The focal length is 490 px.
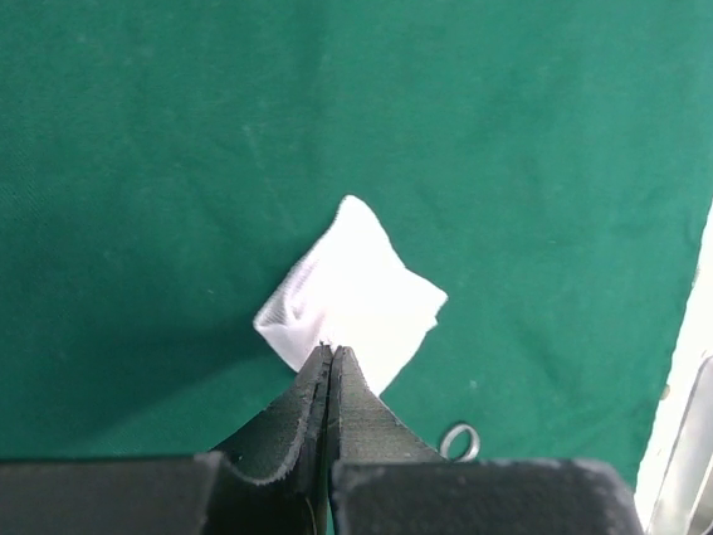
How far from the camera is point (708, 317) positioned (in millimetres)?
387

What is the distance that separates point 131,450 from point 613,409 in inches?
11.94

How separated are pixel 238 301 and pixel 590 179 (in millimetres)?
173

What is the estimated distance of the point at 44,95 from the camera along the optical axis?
0.104 metres

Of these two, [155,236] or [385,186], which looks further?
[385,186]

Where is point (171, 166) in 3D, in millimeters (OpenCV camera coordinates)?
(-46, -25, 123)

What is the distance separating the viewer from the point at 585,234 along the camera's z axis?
9.37 inches

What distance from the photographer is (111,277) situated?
0.123 m

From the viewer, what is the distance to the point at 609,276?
265mm

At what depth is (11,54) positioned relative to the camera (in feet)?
0.325

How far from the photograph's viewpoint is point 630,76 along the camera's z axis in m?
0.220

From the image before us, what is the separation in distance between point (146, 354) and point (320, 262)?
0.056 m

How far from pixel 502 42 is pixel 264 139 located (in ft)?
0.313

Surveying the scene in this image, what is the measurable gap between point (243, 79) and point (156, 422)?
0.323 ft

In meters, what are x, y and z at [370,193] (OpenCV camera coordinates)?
(0.004, -0.024, 0.159)

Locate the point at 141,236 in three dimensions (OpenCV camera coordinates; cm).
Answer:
(-5.4, -0.8, 12.4)

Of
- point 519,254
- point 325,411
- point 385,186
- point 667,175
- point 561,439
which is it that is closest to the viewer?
point 325,411

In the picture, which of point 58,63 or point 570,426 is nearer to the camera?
point 58,63

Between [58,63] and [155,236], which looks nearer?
[58,63]

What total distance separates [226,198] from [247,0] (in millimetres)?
49

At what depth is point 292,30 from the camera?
5.08 inches

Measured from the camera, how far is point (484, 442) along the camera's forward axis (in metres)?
0.245

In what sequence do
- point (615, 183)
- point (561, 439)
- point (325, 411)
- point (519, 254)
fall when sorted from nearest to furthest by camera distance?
point (325, 411)
point (519, 254)
point (615, 183)
point (561, 439)
